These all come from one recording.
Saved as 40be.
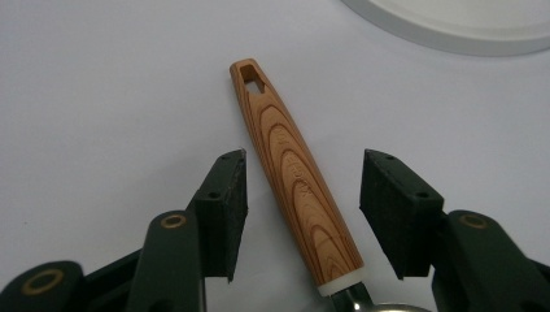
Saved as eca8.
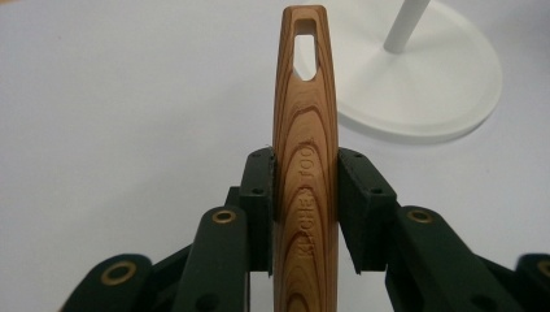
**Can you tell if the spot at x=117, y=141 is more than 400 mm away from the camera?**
no

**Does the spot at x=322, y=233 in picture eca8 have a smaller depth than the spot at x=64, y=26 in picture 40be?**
yes

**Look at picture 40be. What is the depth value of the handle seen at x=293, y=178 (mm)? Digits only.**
114

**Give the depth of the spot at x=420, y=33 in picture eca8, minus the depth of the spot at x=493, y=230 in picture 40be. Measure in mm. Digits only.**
235

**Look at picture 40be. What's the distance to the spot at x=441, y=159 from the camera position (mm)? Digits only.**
141

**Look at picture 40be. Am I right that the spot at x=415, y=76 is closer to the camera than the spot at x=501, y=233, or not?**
no

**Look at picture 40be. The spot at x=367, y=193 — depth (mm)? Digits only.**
94

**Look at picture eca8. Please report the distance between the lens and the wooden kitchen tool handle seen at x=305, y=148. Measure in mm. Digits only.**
93

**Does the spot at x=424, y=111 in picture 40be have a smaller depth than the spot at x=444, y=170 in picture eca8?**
yes

